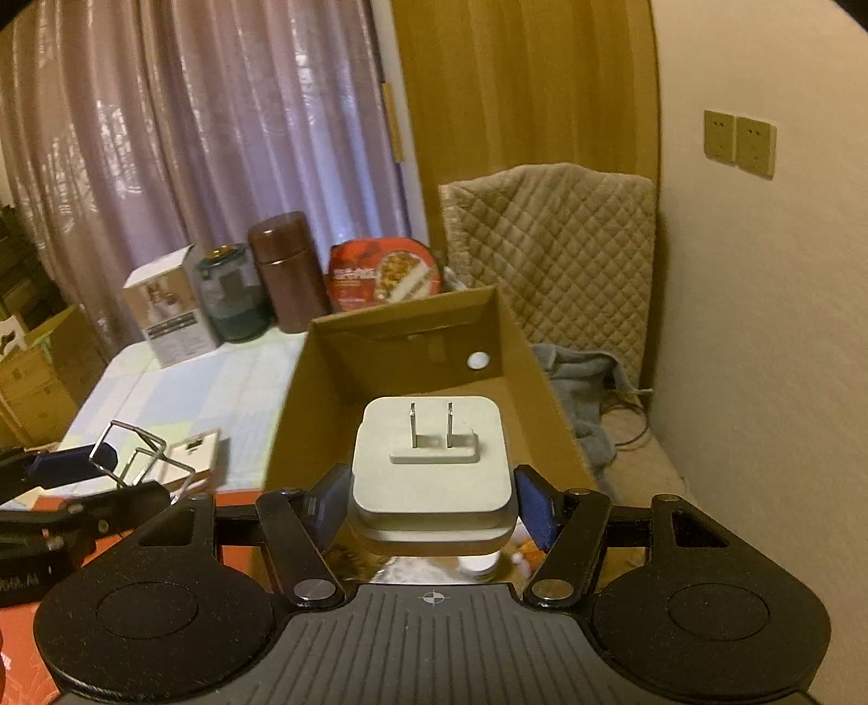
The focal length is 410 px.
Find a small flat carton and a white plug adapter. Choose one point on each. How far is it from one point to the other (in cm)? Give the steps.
Small flat carton: at (190, 455), depth ≈ 45.0 cm
White plug adapter: at (431, 466), depth ≈ 12.5 cm
Gap in the image plane ≈ 32.0 cm
Depth gap = 45.0 - 12.5 = 32.5 cm
Distance = √(gap in the image plane² + depth gap²) = √(32.0² + 32.5²) = 45.6 cm
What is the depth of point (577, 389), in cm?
77.2
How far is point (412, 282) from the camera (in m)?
0.622
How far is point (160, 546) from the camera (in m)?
0.066
